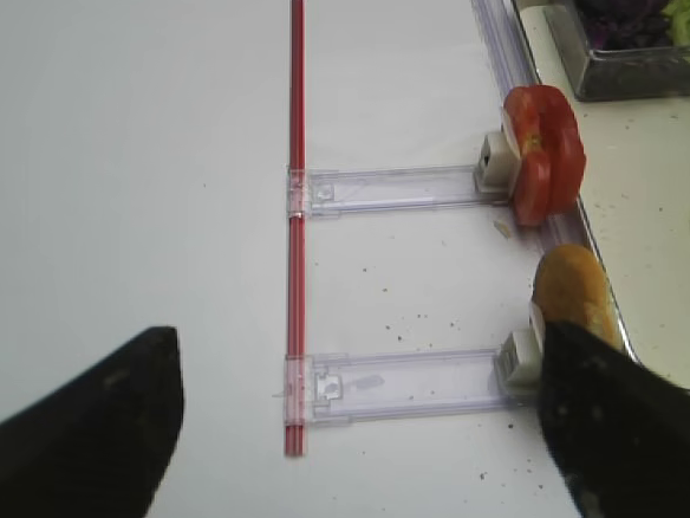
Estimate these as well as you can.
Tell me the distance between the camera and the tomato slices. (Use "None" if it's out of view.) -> 0.334 meters
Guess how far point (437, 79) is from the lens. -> 0.460 meters
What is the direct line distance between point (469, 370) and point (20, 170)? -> 0.339 meters
